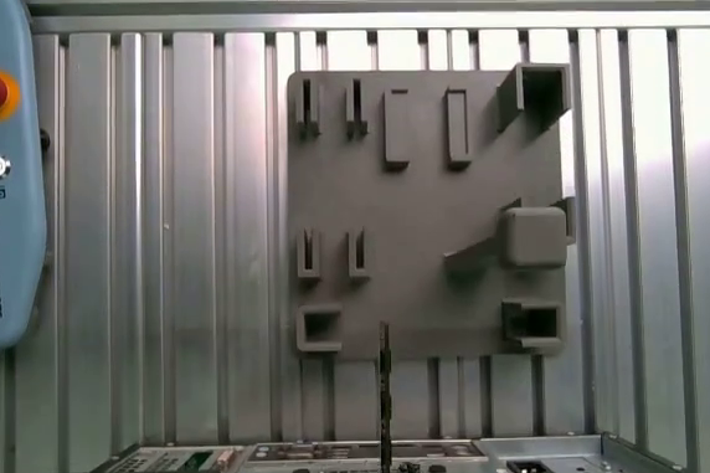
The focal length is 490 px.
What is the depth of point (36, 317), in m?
0.362
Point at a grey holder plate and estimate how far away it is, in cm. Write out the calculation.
Pixel: (408, 162)
Edge pixels: (427, 73), (432, 356)
Size in the image = √((432 − 427)² + (356 − 73)²) = 283 px
True size ≈ 21.4 cm
Depth = focal length × true size ÷ size in the image = 490 × 21.4 ÷ 283 = 37.1 cm
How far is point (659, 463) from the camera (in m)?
0.298
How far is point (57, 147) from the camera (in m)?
0.368
